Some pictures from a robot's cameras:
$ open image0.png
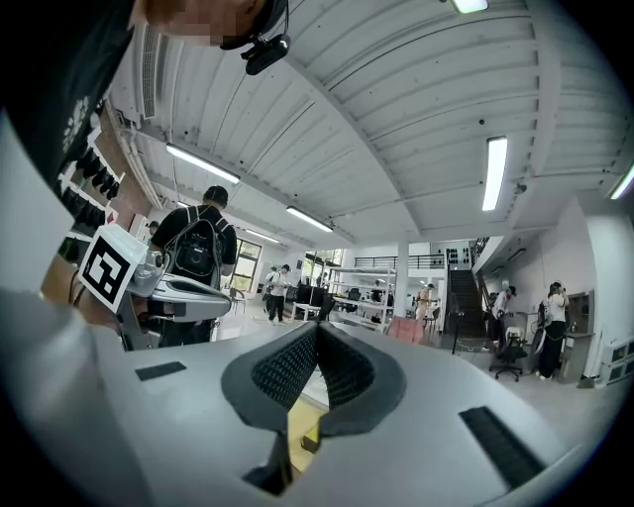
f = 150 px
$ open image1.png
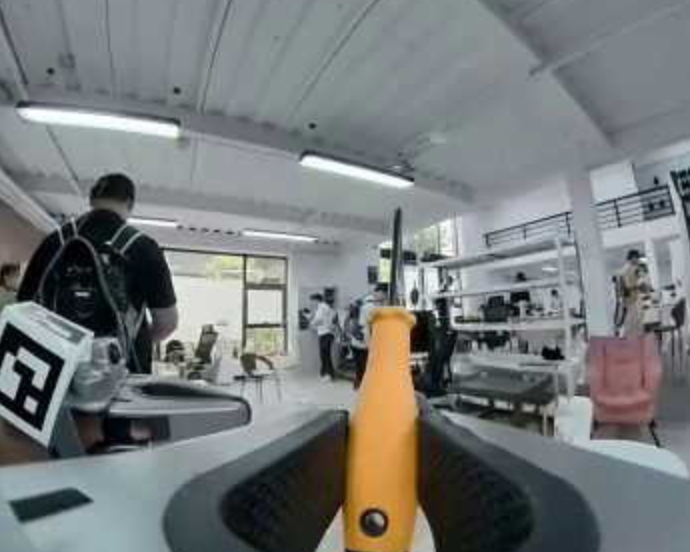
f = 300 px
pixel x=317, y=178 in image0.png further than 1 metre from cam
Yep
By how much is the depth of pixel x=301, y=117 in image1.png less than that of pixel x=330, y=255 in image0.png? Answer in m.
2.77 metres
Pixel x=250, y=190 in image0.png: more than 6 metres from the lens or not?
Nope
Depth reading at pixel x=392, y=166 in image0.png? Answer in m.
1.77 metres
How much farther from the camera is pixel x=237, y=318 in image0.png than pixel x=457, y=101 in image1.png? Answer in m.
1.42 metres
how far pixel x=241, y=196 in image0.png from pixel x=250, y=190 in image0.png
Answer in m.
0.51 metres
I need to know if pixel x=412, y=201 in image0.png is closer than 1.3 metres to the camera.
Nope
